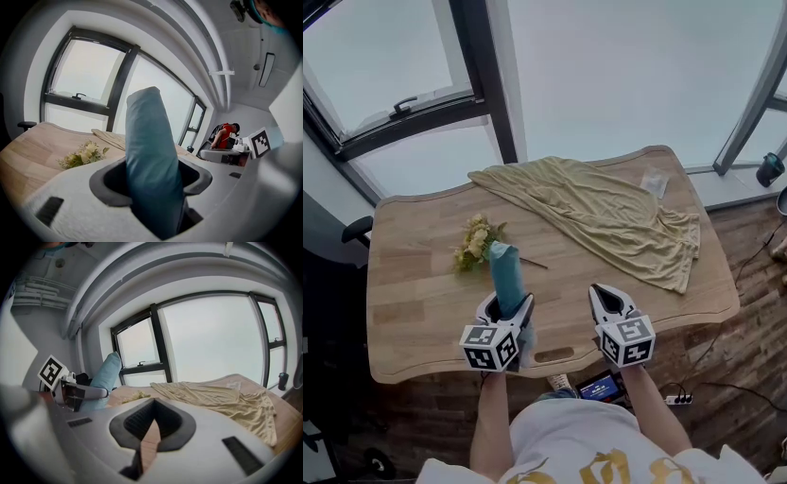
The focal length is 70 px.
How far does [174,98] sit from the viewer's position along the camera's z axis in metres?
1.337

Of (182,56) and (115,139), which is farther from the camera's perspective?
(182,56)

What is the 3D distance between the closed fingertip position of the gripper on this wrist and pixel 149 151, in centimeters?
3.7

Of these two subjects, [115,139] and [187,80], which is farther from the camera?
[187,80]

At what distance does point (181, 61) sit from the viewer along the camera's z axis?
75.6 cm

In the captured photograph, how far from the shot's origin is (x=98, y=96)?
0.712 metres

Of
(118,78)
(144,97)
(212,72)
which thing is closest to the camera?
(144,97)

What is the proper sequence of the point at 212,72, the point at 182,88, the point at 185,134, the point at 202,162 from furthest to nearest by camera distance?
1. the point at 185,134
2. the point at 182,88
3. the point at 212,72
4. the point at 202,162

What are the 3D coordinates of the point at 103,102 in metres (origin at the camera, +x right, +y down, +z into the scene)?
(-0.579, -0.211, 0.746)

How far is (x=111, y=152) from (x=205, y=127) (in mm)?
2646

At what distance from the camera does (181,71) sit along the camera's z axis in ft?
3.106

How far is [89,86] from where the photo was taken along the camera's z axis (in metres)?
0.622

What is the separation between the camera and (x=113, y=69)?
27.25 inches

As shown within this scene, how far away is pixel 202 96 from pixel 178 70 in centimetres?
102.9

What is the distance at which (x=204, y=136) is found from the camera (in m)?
2.045

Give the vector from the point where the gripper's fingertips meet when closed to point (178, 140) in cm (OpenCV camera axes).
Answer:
(70.6, 47.6, 169.5)

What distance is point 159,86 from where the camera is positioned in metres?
1.093

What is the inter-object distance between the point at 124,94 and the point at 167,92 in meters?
0.736

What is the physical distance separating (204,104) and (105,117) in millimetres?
2558

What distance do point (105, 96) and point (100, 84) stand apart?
15.1 cm

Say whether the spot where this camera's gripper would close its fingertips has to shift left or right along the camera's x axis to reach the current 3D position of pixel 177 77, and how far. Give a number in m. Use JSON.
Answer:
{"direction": "right", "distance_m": 0.463}

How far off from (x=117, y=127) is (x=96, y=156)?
2.278ft

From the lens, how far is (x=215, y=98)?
5.559 feet

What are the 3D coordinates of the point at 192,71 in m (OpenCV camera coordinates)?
(0.638, -0.779, 0.906)

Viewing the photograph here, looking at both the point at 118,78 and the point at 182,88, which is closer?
the point at 118,78

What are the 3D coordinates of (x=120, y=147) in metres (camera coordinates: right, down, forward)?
(-0.214, 0.181, 0.449)

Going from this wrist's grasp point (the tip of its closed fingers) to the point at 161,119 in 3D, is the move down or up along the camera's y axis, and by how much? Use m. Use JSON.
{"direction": "up", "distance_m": 0.054}
